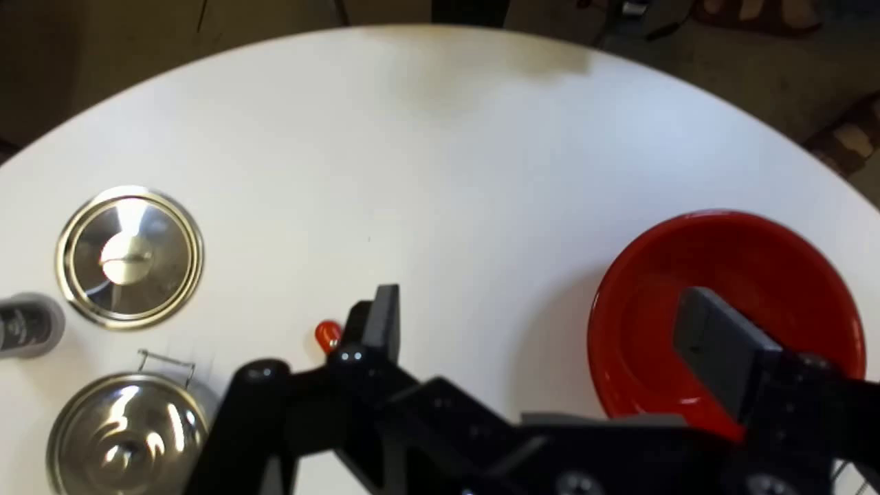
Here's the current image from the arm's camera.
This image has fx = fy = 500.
Q1. Is the metal lid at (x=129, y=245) more than 4 cm wide?
[a] Yes
[b] No
A1. [a]

Q2. Seen in the photo, is the red bowl at (x=719, y=249) positioned left or right of the metal lid?
[a] left
[b] right
A2. [b]

